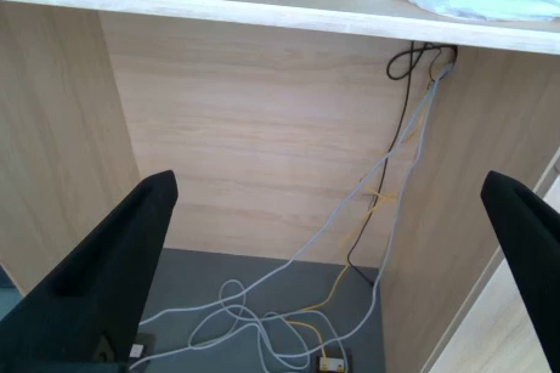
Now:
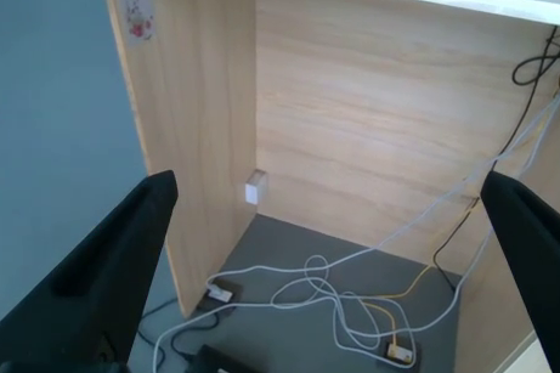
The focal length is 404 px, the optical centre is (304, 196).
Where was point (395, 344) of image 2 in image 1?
[325, 356]
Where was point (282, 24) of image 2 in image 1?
[137, 44]
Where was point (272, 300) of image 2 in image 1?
[190, 342]
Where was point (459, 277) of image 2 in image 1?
[376, 271]
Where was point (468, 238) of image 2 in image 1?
[376, 232]
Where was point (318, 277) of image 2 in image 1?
[236, 304]
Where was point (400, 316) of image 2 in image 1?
[326, 326]
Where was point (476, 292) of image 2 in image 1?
[393, 286]
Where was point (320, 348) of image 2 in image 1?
out of view
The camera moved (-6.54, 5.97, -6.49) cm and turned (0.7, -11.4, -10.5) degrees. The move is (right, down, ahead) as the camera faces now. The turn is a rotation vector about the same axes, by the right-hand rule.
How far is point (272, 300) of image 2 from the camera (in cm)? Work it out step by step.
Same point in image 1: (190, 342)
Lens distortion: small
With the camera's turn undone = (190, 342) rotated by (-0.7, 11.4, 10.5) degrees = (249, 326)
Shift in y = 326 − 300 = 26 px
Pixels from centre = 326 − 196 = 130 px
Depth = (focal length × move down − pixels from centre × move ahead) ÷ shift = (404 × 5.97 − 130 × (-6.49)) ÷ 26 = (2411.88 − (-843.7)) ÷ 26 = 3255.58 ÷ 26 = 125.2 cm
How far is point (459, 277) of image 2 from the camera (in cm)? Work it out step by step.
Same point in image 1: (376, 271)
Lens distortion: small
With the camera's turn undone = (376, 271) rotated by (-0.7, 11.4, 10.5) degrees = (446, 301)
Shift in y = 301 − 277 = 24 px
Pixels from centre = 301 − 196 = 105 px
Depth = (focal length × move down − pixels from centre × move ahead) ÷ shift = (404 × 5.97 − 105 × (-6.49)) ÷ 24 = (2411.88 − (-681.45)) ÷ 24 = 3093.33 ÷ 24 = 128.9 cm
